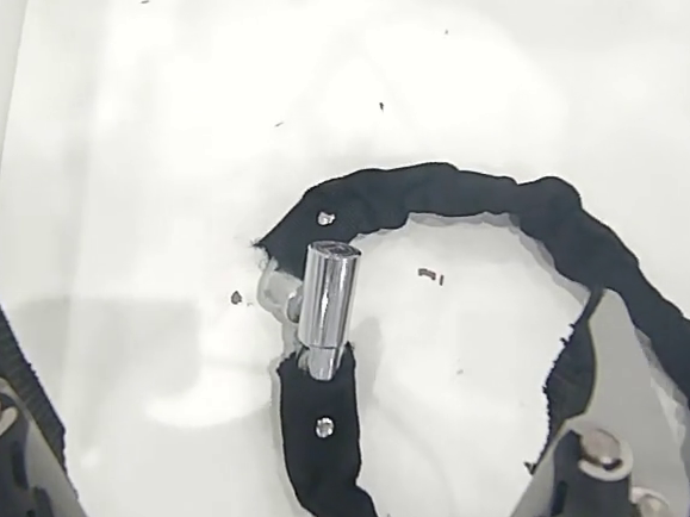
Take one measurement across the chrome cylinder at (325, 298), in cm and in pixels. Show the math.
Actual size ≈ 4.9 cm
Edges: (313, 378), (335, 242)
Size in pixels = √((335 - 313)² + (378 - 242)²) = 138 px
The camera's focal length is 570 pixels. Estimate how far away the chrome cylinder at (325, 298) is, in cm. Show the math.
Distance from the camera = focal length × actual size / size in pixels = 570 × 4.9 / 138 = 20.2 cm
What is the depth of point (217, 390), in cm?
22.5
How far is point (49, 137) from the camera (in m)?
0.230
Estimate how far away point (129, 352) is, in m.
0.222
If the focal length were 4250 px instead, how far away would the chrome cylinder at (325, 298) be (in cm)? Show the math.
Distance from the camera = focal length × actual size / size in pixels = 4250 × 4.9 / 138 = 150.9 cm
